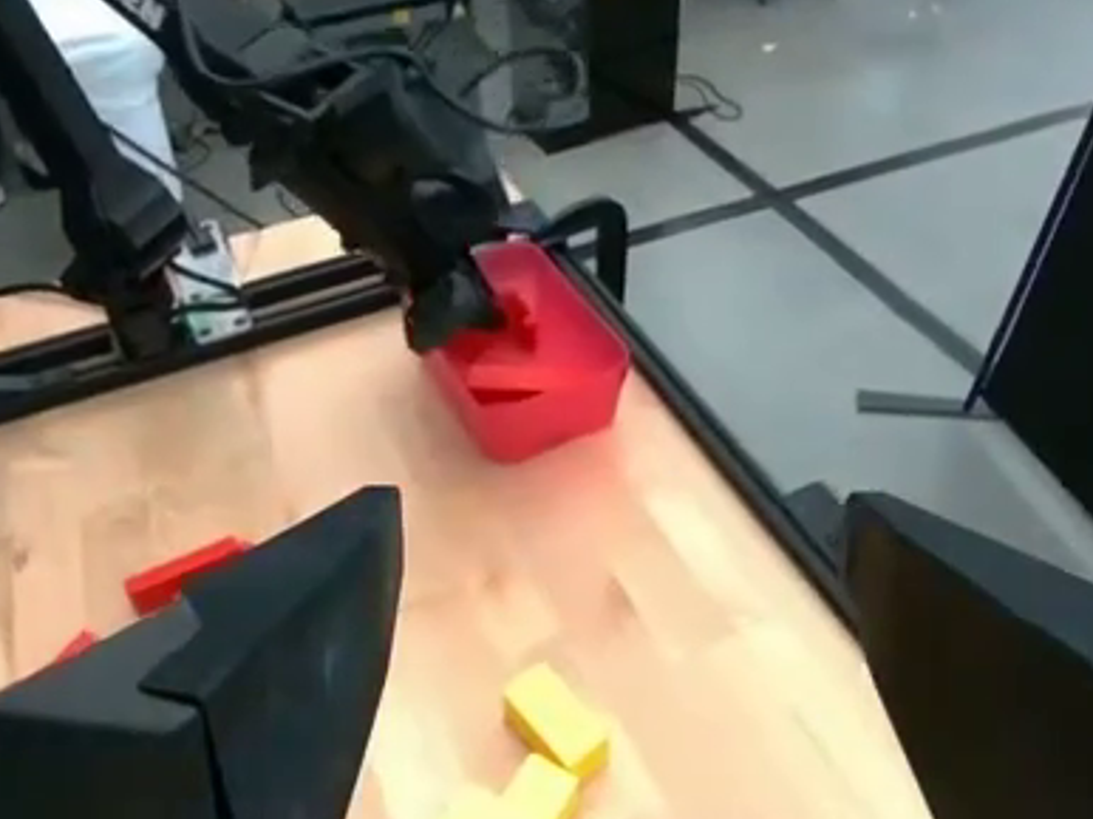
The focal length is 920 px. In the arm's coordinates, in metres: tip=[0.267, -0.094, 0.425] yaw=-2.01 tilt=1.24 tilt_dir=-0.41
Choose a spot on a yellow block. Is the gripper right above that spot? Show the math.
Yellow block: pixel (559, 726)
Where the gripper would land: below the picture
Offset right in the picture ≈ -0.034 m
Offset up in the picture ≈ 0.195 m
Picture right, in the arm's axes = (cos(yaw), sin(yaw)) = (cos(-2.01), sin(-2.01)) = (-0.425, -0.905)
Picture up, in the arm's axes = (-sin(yaw), cos(yaw)) = (0.905, -0.425)
Move = offset right × picture right + offset up × picture up = -0.034 × (-0.425, -0.905) + 0.195 × (0.905, -0.425) = (0.191, -0.052) m
Target = tip + move = (0.267, -0.094) + (0.191, -0.052) = (0.458, -0.146) m
Length of the move = √(0.191² + (-0.052)²) = 0.198 m
Lined up (within 0.02 m)? 0.198 ≥ 0.02, so no
